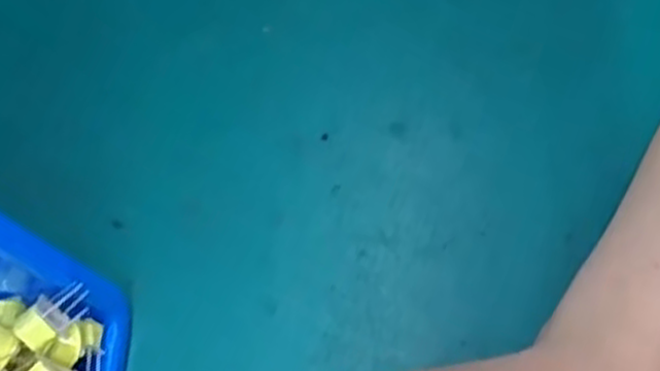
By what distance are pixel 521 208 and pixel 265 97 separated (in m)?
0.133

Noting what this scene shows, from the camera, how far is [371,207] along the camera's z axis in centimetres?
34.6

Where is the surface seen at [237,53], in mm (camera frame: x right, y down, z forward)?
(-45, -66, 386)

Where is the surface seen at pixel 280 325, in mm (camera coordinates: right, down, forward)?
(-20, 58, 328)

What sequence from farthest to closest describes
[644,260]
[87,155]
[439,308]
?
[87,155] > [439,308] > [644,260]

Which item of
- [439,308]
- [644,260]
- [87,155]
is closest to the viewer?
[644,260]

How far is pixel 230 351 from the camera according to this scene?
1.067 feet

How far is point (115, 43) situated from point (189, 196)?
95mm

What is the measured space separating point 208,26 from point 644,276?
0.806 feet

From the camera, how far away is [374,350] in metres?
0.319

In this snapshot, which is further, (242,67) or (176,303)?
(242,67)

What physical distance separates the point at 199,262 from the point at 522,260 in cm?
14.0

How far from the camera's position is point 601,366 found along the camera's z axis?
230 mm

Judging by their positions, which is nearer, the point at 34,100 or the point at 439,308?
the point at 439,308

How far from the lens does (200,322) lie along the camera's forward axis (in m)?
0.330

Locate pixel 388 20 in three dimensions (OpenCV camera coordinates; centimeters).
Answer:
(3.0, -8.5, 39.2)

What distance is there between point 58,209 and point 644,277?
0.245 metres

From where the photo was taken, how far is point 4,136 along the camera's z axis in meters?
0.365

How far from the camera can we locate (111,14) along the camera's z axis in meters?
0.403

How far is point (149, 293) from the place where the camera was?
334mm

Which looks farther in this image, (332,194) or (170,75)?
(170,75)

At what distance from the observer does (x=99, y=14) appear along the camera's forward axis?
403mm
